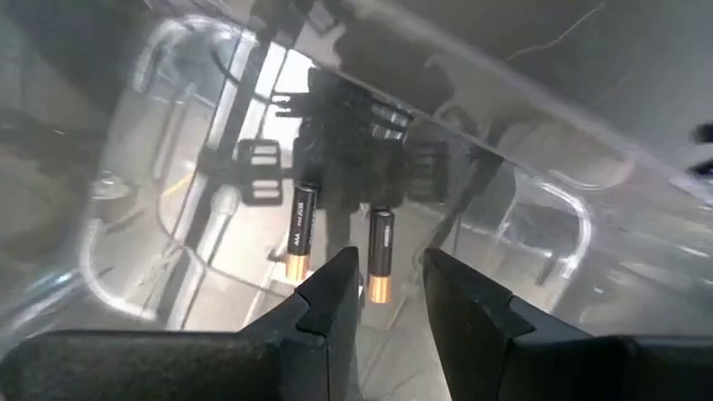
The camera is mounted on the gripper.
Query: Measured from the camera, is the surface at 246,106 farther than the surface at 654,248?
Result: Nope.
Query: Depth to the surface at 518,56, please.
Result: 16.4 cm.
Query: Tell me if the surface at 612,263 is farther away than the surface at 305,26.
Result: Yep.
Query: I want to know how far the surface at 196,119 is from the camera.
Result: 16.1 cm.
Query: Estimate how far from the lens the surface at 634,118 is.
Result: 17.5 cm.
